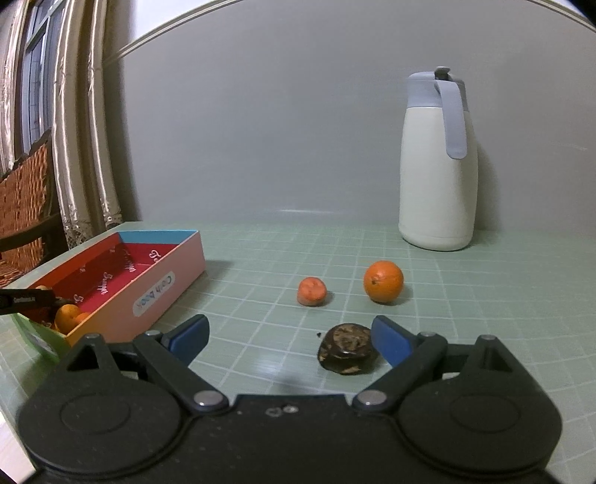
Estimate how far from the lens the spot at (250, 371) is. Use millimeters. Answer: 205 mm.
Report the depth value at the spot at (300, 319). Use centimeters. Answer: 26.6 cm.
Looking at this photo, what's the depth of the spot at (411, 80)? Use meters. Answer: 0.321 m.
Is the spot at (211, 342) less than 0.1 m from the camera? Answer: No.
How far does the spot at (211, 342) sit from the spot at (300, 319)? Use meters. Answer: 0.089 m.
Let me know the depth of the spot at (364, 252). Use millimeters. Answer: 397 mm.
